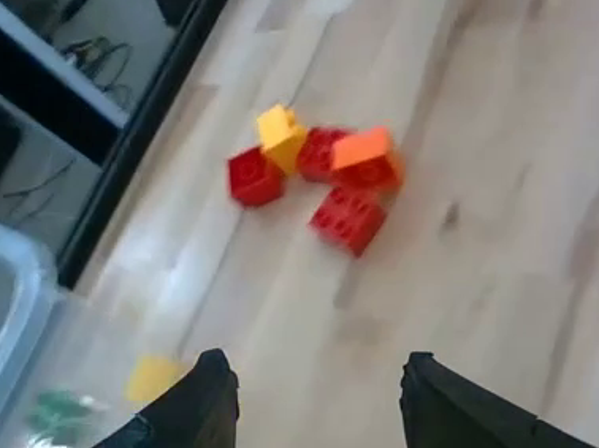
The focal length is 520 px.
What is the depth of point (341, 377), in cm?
27.9
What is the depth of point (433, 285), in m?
0.272
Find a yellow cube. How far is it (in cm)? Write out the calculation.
Pixel: (281, 132)
Edges: (263, 154), (301, 125)
Size in pixels = sqrt((301 - 263)^2 + (154 - 125)^2) = 48 px
Real size ≈ 3.1 cm
Depth = focal length * real size / size in pixels = 520 * 3.1 / 48 = 33.6 cm
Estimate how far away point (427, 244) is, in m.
0.282
